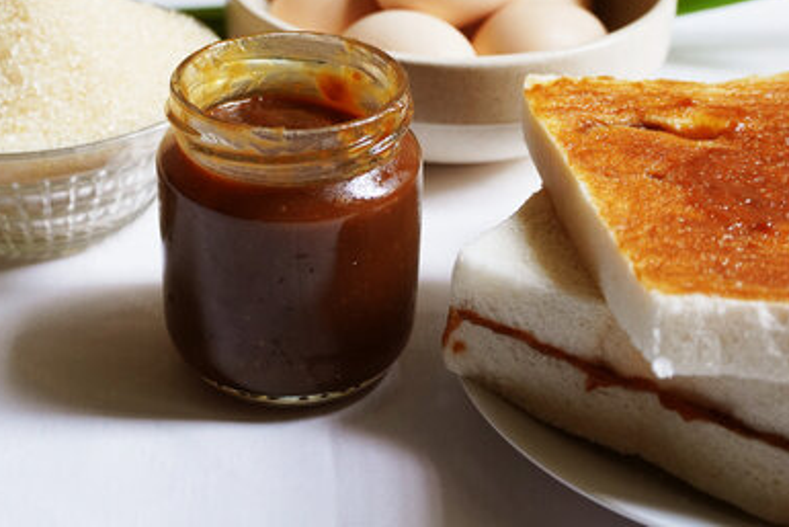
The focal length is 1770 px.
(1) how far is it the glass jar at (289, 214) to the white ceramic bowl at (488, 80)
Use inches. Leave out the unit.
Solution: 4.4
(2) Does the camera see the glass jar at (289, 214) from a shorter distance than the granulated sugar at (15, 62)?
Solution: yes
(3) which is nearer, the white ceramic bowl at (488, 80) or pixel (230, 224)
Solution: pixel (230, 224)
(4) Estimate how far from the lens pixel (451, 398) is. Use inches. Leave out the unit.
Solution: 19.0
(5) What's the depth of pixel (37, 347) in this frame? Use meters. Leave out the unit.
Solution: 0.504
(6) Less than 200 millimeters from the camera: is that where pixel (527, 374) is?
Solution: no
